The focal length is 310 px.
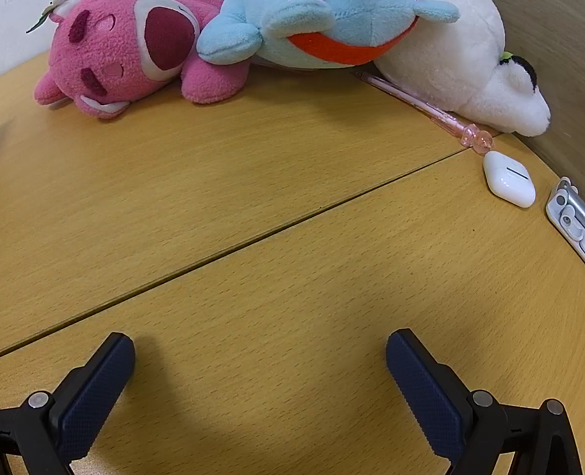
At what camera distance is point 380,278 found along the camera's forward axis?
13.8 centimetres

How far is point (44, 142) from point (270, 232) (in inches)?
8.84

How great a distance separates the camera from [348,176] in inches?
7.00

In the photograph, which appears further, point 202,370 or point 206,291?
point 206,291

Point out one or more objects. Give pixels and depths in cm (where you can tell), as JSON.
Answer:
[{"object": "white earbud case", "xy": [509, 179], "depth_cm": 17.2}, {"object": "pink plush bear", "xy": [125, 46], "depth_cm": 16.7}, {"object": "white plush", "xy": [467, 51], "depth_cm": 15.6}, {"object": "beige partition", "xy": [580, 1]}, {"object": "wooden table", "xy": [259, 219], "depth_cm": 15.3}, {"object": "pink pen", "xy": [427, 107], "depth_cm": 23.3}]

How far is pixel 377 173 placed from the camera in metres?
0.182

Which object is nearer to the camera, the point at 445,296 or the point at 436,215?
the point at 445,296

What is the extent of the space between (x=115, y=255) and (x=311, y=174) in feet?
0.386

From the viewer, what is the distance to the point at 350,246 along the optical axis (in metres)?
0.148

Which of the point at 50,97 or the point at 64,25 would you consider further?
the point at 50,97

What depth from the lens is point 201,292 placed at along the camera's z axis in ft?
0.417

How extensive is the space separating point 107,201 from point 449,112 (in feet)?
0.944

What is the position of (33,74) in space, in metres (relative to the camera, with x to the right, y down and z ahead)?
(-0.431, -0.290, 0.318)

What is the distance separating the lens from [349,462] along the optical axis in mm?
89

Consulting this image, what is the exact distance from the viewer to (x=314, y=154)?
0.617 feet

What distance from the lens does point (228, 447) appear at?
0.295ft

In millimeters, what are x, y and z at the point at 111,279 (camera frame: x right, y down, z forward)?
(-86, 20, 126)

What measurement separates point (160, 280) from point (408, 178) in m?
0.156
